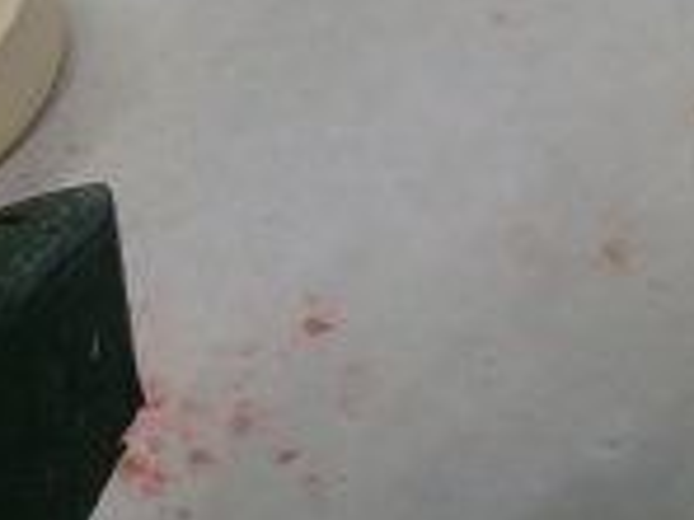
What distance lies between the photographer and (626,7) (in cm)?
17.3

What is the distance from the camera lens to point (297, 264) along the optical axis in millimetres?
162

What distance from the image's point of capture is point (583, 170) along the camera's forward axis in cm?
15.7

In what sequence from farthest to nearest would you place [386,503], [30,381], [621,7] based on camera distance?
[621,7]
[386,503]
[30,381]

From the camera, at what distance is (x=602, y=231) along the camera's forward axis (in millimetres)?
150

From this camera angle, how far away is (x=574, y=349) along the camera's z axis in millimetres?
141

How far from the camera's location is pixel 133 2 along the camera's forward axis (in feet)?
0.68

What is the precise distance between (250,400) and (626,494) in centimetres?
5.6

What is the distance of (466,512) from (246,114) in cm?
8.4

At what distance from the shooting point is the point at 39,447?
87 mm

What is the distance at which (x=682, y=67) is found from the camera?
0.533ft

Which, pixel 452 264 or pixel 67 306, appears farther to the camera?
pixel 452 264

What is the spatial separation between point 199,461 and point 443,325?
40 mm

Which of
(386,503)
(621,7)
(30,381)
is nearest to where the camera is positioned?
(30,381)

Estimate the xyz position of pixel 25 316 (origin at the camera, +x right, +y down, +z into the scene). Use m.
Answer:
(-0.026, 0.005, 0.086)

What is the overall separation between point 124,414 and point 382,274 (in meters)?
0.06

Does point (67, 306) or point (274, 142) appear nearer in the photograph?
point (67, 306)

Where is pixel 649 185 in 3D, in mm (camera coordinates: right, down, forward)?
(46, -11, 152)

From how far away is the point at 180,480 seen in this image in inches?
5.78

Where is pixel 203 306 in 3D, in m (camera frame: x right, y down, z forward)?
(-0.022, 0.008, 0.162)

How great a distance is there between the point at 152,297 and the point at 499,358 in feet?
0.19

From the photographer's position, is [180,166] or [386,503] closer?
[386,503]

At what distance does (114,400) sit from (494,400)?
0.189ft
